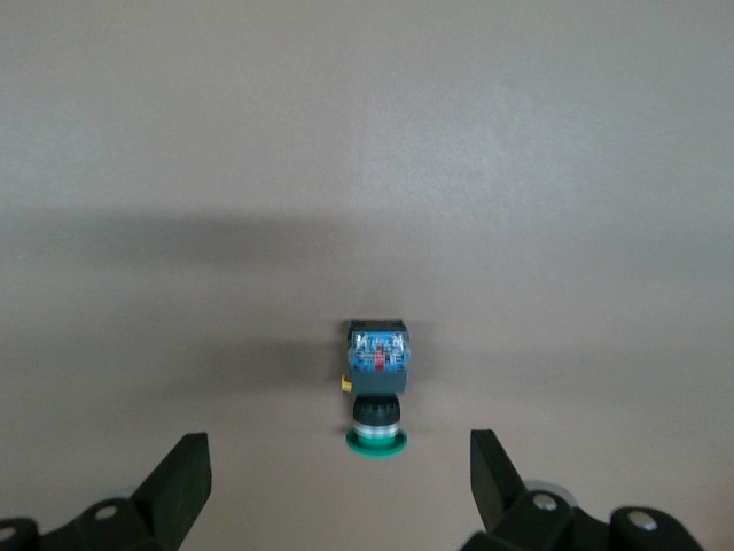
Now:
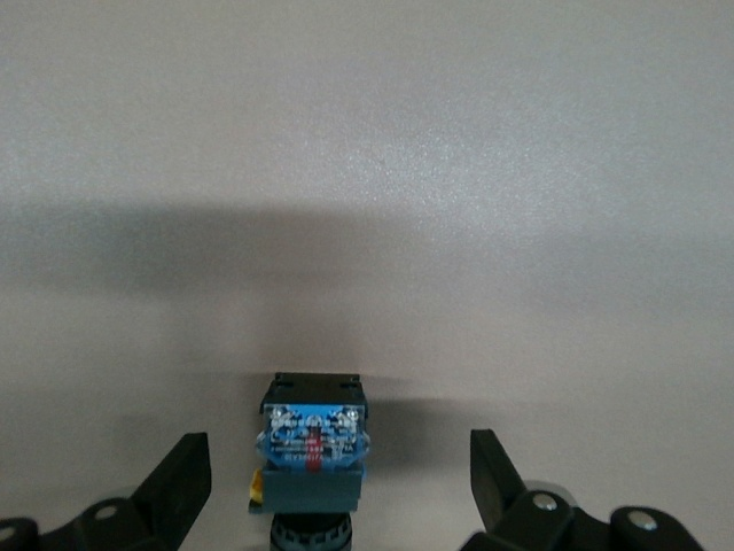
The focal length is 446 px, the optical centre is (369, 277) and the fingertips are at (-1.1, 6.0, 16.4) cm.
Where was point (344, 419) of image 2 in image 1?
[396, 340]
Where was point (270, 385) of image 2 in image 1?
[350, 324]
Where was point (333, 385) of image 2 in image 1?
[388, 324]
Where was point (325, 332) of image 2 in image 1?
[384, 294]
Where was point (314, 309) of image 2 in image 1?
[377, 281]
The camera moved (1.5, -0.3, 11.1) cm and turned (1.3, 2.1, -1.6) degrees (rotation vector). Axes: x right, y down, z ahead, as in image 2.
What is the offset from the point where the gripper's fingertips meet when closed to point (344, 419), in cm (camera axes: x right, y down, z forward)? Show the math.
Match in image 1: (396, 340)
Lens distortion: small
Corrected for the turn = (396, 340) rotated by (-1.3, -2.1, 1.6) degrees = (378, 351)
Shift in y = 351 - 419 = -68 px
Pixels from centre = 351 - 277 = 74 px
Depth = (focal length * move down - pixels from centre * move ahead) / shift = (446 * (-0.3) - 74 * 11.1) / (-68) = (-133.8 - 821.4) / (-68) = -955.2 / (-68) = 14.0 cm
Right of the camera = (x - centre x) * depth / focal length = (344 - 369) * 14.0 / 446 = -0.8 cm
Down from the camera = (y - centre y) * depth / focal length = (419 - 277) * 14.0 / 446 = 4.5 cm
From the fingertips = (right, down, depth) - fingertips = (-0.8, 4.5, 14.0) - (-1.1, 6.0, 16.4) = (0.3, -1.5, -2.4) cm
Between the fingers? maybe
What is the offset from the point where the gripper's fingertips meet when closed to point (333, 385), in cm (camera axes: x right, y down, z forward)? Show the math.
Match in image 1: (388, 324)
Lens distortion: small
Corrected for the turn = (388, 324) rotated by (-1.3, -2.1, 1.6) degrees = (370, 334)
Shift in y = 334 - 385 = -51 px
Pixels from centre = 334 - 277 = 57 px
Depth = (focal length * move down - pixels from centre * move ahead) / shift = (446 * (-0.3) - 57 * 11.1) / (-51) = (-133.8 - 632.7) / (-51) = -766.5 / (-51) = 15.0 cm
Right of the camera = (x - centre x) * depth / focal length = (333 - 369) * 15.0 / 446 = -1.2 cm
Down from the camera = (y - centre y) * depth / focal length = (385 - 277) * 15.0 / 446 = 3.6 cm
From the fingertips = (right, down, depth) - fingertips = (-1.2, 3.6, 15.0) - (-1.1, 6.0, 16.4) = (-0.1, -2.4, -1.4) cm
Between the fingers? no
